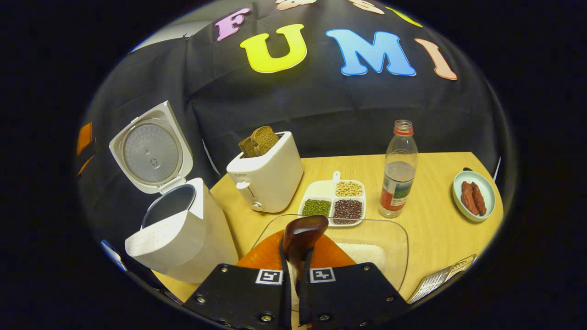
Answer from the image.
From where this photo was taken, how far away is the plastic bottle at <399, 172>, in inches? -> Its depth is about 8.1 in.
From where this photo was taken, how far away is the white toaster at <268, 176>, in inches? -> Its depth is about 12.8 in.
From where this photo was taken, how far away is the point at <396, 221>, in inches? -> Its depth is about 10.0 in.
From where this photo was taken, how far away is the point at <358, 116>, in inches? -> Its depth is about 21.1 in.
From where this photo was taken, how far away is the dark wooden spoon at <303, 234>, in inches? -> Its depth is about 3.4 in.
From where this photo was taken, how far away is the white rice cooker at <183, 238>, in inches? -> Its depth is about 5.1 in.
